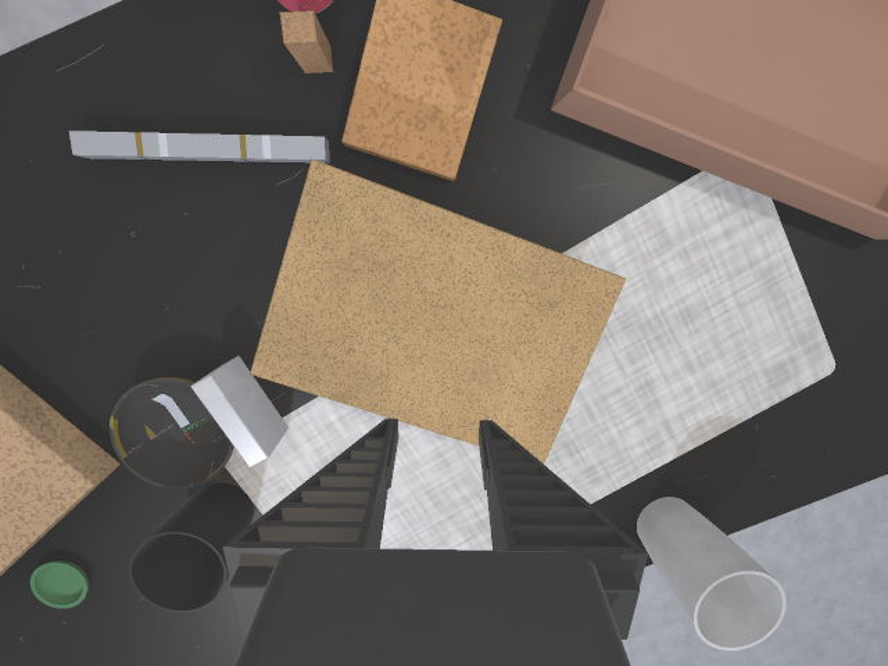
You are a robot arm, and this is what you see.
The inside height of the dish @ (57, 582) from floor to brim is 0.007 metres.
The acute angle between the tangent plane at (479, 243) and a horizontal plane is 0 degrees.
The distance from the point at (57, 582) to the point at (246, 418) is 0.280 metres.
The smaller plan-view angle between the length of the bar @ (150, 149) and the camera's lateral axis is 1 degree.
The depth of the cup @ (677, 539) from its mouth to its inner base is 0.103 metres.
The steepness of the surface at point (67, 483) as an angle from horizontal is 0 degrees.
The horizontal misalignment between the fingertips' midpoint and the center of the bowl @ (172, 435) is 0.224 metres.
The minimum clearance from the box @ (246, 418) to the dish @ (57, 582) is 0.222 metres.
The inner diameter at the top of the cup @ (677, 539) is 0.067 metres.
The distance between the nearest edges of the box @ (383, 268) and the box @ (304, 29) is 0.076 metres.
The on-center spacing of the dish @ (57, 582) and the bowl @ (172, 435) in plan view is 0.210 metres.
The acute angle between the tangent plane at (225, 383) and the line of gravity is 1 degree.
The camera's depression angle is 77 degrees.
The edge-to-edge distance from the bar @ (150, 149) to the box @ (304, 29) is 0.048 metres.
